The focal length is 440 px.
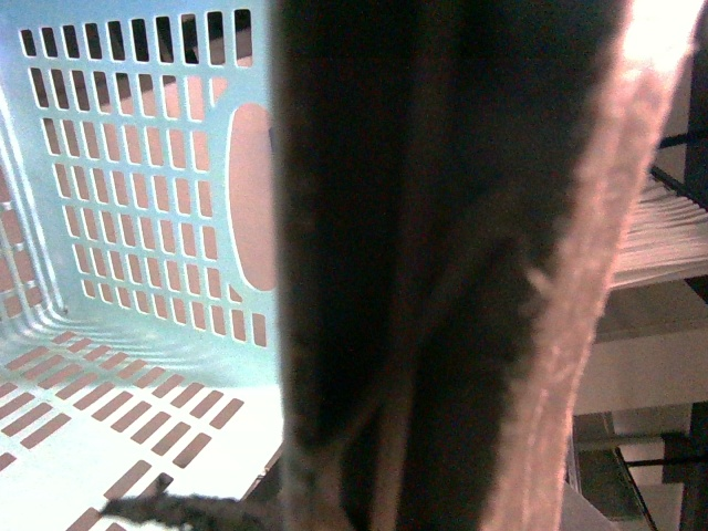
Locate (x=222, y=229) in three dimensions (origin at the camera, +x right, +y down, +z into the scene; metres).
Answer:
(-0.079, -0.026, 0.267)

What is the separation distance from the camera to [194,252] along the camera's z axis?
0.920 ft

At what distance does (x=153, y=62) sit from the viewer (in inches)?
9.34

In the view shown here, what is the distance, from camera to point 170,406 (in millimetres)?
270

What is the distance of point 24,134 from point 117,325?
141mm

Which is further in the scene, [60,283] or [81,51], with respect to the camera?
[60,283]

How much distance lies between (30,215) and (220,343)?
165mm

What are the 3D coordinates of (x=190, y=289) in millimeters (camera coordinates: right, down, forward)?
(-105, 11, 285)

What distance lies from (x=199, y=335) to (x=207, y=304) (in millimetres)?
24

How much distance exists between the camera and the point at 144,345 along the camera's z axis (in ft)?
1.018

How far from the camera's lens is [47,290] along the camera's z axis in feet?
1.081

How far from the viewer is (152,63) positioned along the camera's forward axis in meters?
0.238

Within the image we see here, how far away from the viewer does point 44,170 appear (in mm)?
293

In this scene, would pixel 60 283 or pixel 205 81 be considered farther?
pixel 60 283

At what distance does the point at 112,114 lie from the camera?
260 millimetres

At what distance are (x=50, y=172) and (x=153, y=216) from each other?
0.262ft

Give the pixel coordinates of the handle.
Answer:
[441, 277]
